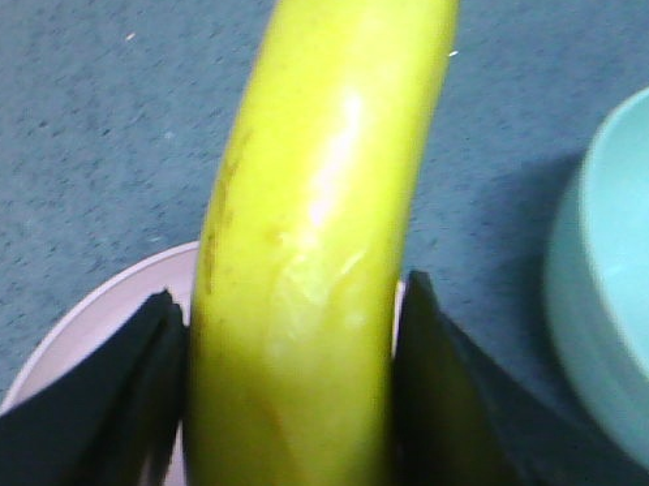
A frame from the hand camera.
> Which has the larger distance to the camera, the spot at pixel (x=65, y=8) or the spot at pixel (x=609, y=123)?
the spot at pixel (x=65, y=8)
> Which has the larger distance to the camera, the spot at pixel (x=213, y=401) or the spot at pixel (x=121, y=143)?
the spot at pixel (x=121, y=143)
> Which has the larger distance to the camera, the spot at pixel (x=117, y=84) or the spot at pixel (x=614, y=391)?
the spot at pixel (x=117, y=84)
> How far is the spot at pixel (x=437, y=124) from me, looking through this camera (mm)?
380 mm
